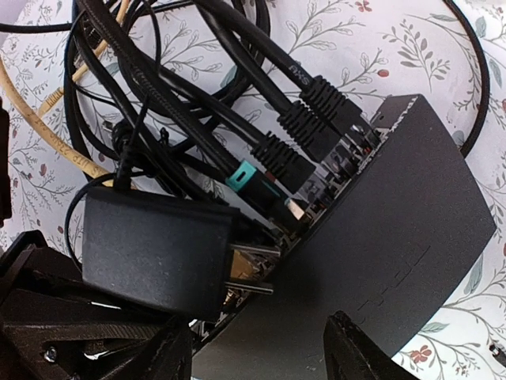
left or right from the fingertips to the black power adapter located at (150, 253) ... left
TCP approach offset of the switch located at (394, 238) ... 1.3 cm
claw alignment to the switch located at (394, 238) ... right by 5.2 cm; up by 3.1 cm
